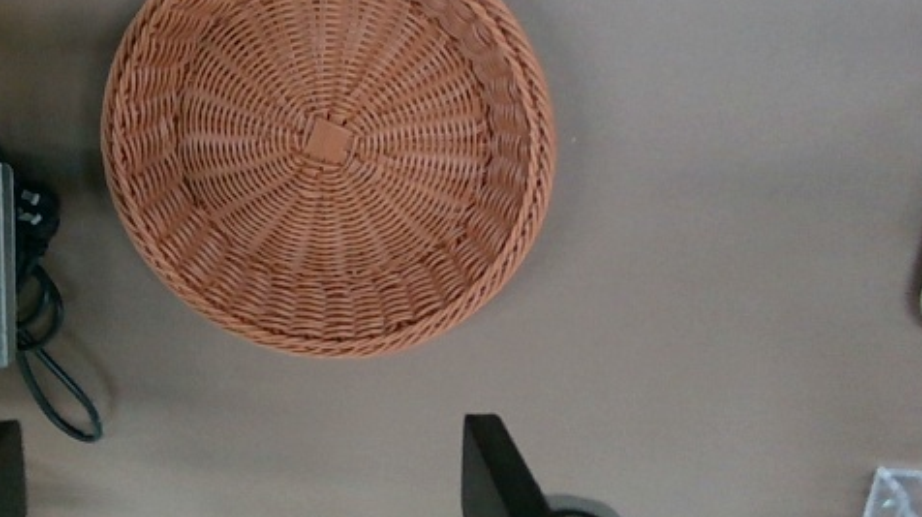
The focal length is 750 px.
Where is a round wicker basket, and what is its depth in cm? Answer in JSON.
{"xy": [328, 124], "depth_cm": 51.7}
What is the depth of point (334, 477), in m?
0.631
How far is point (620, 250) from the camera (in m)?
0.542
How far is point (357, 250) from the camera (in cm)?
54.5
